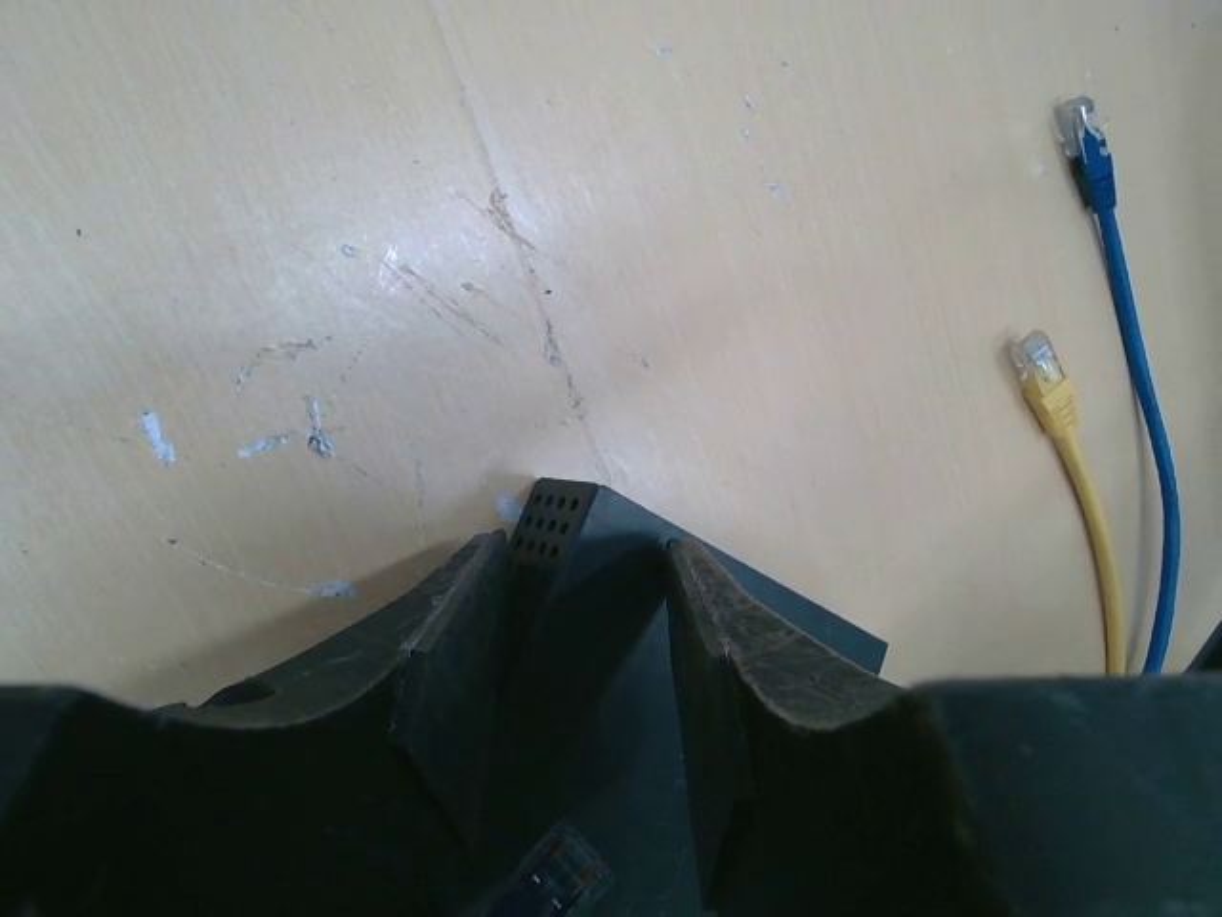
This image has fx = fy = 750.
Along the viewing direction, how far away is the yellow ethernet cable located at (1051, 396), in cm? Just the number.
27.5

